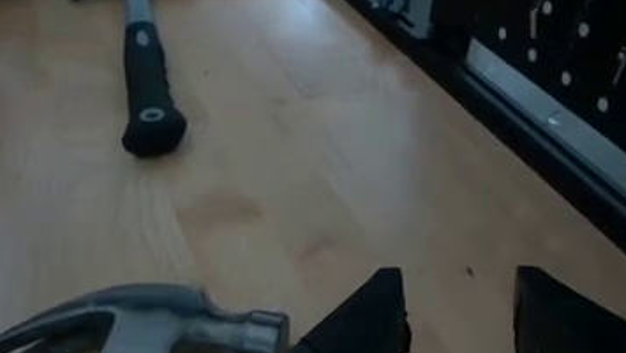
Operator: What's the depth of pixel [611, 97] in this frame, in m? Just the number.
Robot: 0.308
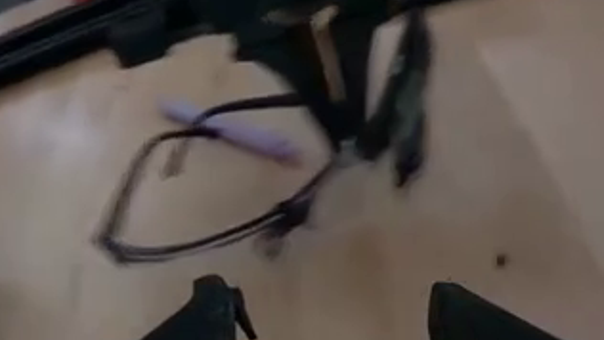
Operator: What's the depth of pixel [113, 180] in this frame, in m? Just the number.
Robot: 0.412
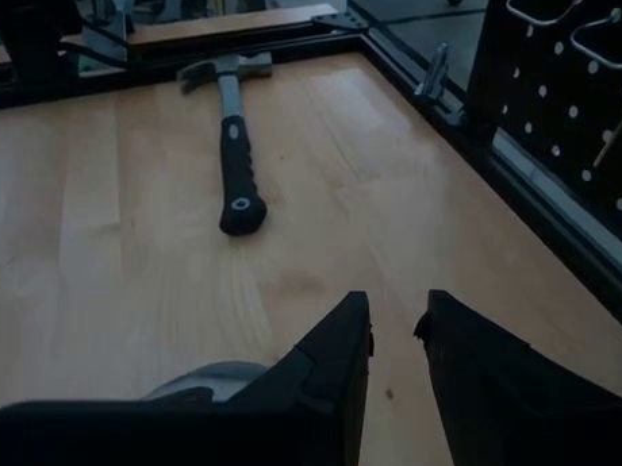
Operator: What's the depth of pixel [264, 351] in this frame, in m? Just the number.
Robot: 0.272
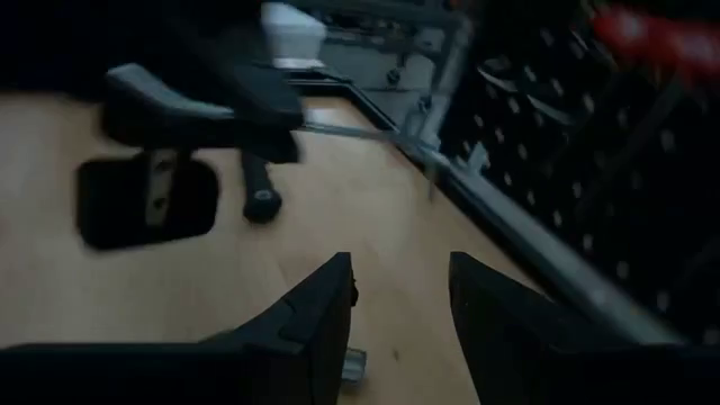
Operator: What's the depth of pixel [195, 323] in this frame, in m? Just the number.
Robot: 0.236
